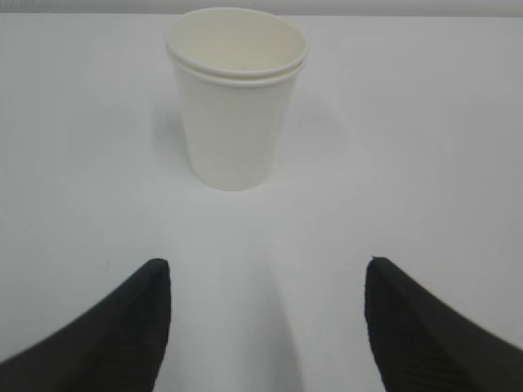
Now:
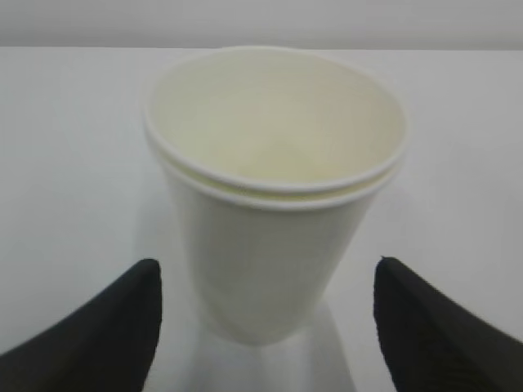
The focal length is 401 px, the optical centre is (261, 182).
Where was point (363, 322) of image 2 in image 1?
[301, 180]
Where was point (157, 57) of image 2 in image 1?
[157, 21]
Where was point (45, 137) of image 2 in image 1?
[84, 77]
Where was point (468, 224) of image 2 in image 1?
[377, 131]
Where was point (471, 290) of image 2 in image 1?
[371, 165]
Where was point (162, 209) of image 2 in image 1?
[172, 121]
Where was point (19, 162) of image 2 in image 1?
[69, 93]
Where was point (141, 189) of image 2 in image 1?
[157, 109]
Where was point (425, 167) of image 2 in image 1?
[355, 97]
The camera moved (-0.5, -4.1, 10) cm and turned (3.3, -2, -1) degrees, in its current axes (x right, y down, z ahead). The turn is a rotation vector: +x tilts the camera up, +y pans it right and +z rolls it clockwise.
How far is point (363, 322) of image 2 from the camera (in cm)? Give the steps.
Match in image 1: (301, 180)
Lens distortion: small
Corrected for the turn = (301, 180) rotated by (-3.3, 2, 1) degrees = (315, 204)
Parallax in y = 204 - 322 = -118 px
Pixels from centre = 204 - 182 = 22 px
Depth = (focal length * move down - pixels from centre * move ahead) / parallax = (401 * (-4.1) - 22 * 10) / (-118) = (-1644.1 - 220) / (-118) = -1864.1 / (-118) = 15.8 cm
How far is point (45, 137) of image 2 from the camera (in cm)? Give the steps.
Match in image 1: (84, 77)
Lens distortion: small
Corrected for the turn = (84, 77) rotated by (-3.3, 2, 1) degrees = (104, 100)
Parallax in x = 104 - 45 = 59 px
Pixels from centre = 104 - 261 = -157 px
Depth = (focal length * move right - pixels from centre * move ahead) / parallax = (401 * (-0.5) - (-157) * 10) / 59 = (-200.5 - (-1570)) / 59 = 1369.5 / 59 = 23.2 cm
